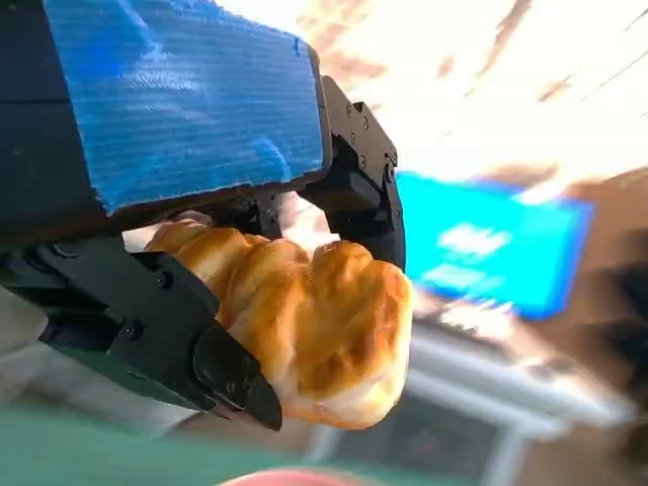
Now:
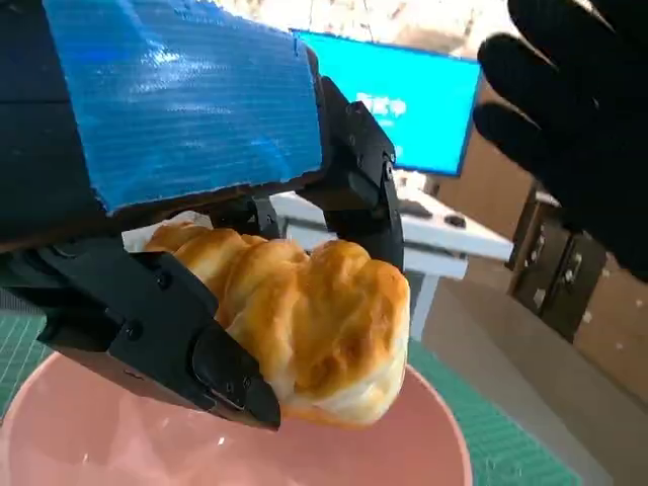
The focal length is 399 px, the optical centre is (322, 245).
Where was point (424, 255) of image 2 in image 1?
[503, 407]
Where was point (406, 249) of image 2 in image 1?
[484, 396]
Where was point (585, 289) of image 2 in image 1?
out of view
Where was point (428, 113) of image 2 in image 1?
[514, 254]
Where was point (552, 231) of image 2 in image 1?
out of view
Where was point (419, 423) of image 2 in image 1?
out of view
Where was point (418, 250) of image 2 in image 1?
[495, 400]
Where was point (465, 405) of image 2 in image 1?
out of view
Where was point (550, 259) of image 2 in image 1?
out of view
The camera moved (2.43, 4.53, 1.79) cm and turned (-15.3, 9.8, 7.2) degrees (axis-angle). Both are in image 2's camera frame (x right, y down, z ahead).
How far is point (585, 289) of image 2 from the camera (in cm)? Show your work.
Match in image 1: out of view, so can't triangulate
Depth by eye ≈ 238.1 cm
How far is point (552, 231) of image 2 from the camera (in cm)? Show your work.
Match in image 1: out of view, so can't triangulate
Depth by eye ≈ 281.9 cm
